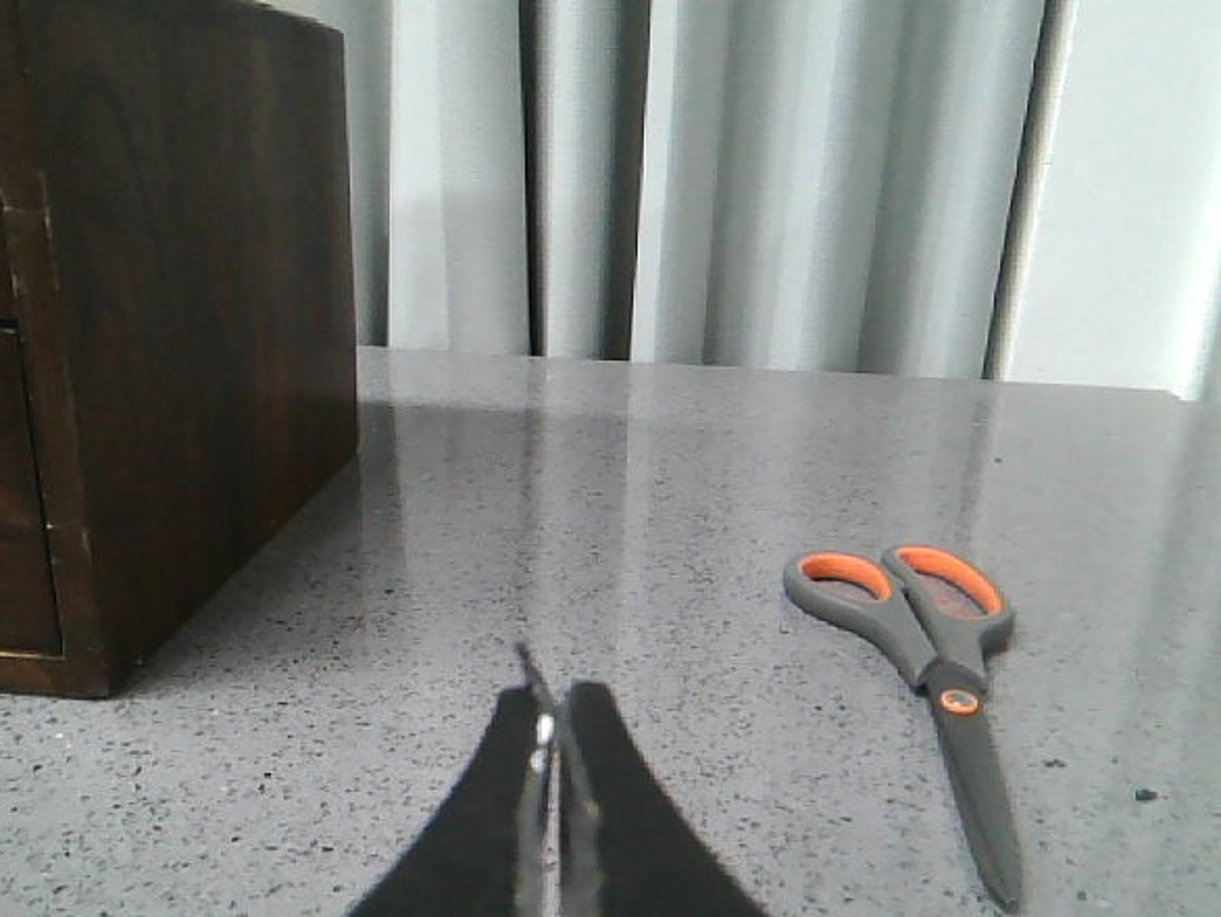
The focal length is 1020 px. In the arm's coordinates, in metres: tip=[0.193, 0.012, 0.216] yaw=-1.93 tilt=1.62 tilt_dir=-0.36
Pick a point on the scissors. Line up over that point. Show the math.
Scissors: at (936, 678)
Where the gripper would land: below the picture
Error right in the picture ≈ 0.116 m
Error up in the picture ≈ 0.187 m
Picture right, in the arm's axes = (cos(yaw), sin(yaw)) = (cos(-1.93), sin(-1.93)) = (-0.352, -0.936)
Picture up, in the arm's axes = (-sin(yaw), cos(yaw)) = (0.936, -0.352)
Move = error right × picture right + error up × picture up = 0.116 × (-0.352, -0.936) + 0.187 × (0.936, -0.352) = (0.134, -0.174) m
New position = tip + move = (0.193, 0.012) + (0.134, -0.174) = (0.327, -0.162) m
Length of the move = √(0.134² + (-0.174)²) = 0.220 m
Already lined up (within 0.02 m)? 0.220 ≥ 0.02, so no
